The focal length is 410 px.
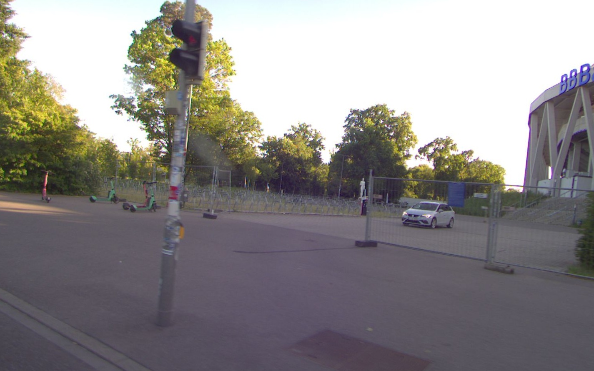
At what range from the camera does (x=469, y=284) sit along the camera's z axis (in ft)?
26.1

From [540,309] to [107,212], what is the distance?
48.0ft

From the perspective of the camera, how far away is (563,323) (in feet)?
18.9

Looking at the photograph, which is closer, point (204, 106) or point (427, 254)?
point (427, 254)

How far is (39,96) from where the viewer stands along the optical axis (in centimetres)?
2317

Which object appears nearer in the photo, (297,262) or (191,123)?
(297,262)

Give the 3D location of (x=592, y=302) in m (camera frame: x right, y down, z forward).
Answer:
(5.29, 2.02, 7.19)

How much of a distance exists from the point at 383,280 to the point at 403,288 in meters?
0.59

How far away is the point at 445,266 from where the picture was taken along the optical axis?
9.85 meters

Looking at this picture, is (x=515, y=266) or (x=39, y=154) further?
(x=39, y=154)

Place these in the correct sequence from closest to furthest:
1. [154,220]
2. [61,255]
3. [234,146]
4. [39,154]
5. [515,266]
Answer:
[61,255], [515,266], [154,220], [39,154], [234,146]

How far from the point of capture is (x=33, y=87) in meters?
23.9

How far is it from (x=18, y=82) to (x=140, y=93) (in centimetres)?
2284

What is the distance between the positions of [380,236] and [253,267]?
8.61m

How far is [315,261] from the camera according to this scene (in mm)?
9156

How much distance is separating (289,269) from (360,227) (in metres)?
11.9

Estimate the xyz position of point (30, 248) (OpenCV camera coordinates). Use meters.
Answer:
(-5.16, 1.19, 7.99)

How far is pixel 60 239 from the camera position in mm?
9298

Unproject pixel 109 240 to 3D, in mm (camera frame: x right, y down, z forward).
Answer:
(-4366, 1241, 9579)

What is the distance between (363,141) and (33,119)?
2212 inches

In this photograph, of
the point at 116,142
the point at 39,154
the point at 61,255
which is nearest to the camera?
the point at 61,255

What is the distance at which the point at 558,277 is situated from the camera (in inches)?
371

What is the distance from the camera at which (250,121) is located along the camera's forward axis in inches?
3126
